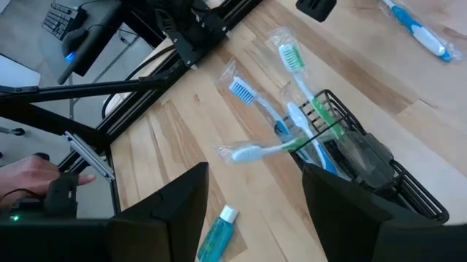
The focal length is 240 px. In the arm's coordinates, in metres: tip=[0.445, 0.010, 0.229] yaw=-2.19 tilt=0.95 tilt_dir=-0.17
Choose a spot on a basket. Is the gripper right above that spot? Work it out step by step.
Basket: pixel (419, 196)
Spot straight below the gripper: (341, 221)
Offset right in the picture ≈ 0.077 m
Offset up in the picture ≈ 0.009 m
Picture right, in the arm's axes = (cos(yaw), sin(yaw)) = (cos(-2.19), sin(-2.19)) = (-0.580, -0.814)
Picture up, in the arm's axes = (-sin(yaw), cos(yaw)) = (0.814, -0.580)
Move = offset right × picture right + offset up × picture up = 0.077 × (-0.580, -0.814) + 0.009 × (0.814, -0.580) = (-0.037, -0.068) m
New position = tip + move = (0.445, 0.010) + (-0.037, -0.068) = (0.408, -0.058) m
Length of the move = √((-0.037)² + (-0.068)²) = 0.077 m
Lined up (within 0.02 m)? 0.077 ≥ 0.02, so no
